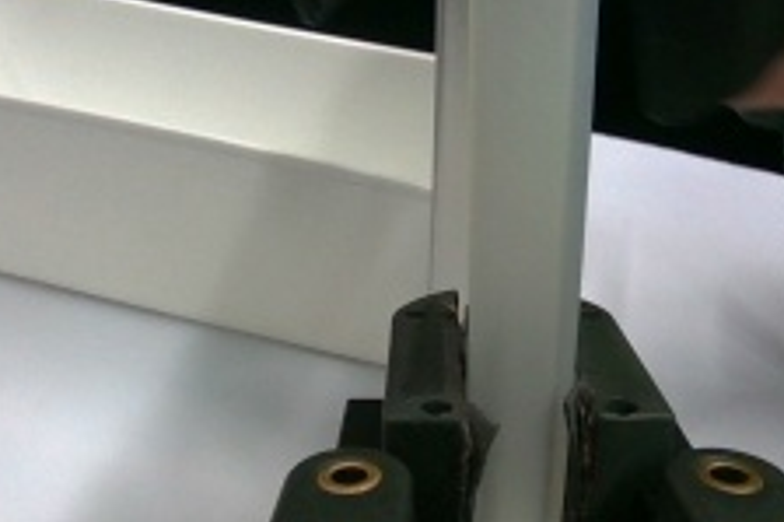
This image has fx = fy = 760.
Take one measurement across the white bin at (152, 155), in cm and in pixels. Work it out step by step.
Actual size ≈ 12.6 cm
Edge pixels: (88, 291), (144, 5)
Size in pixels = sqrt((144 - 88)^2 + (291 - 5)^2) = 291 px
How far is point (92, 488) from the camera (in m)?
0.260
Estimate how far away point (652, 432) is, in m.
0.077
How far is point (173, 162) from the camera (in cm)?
26.0
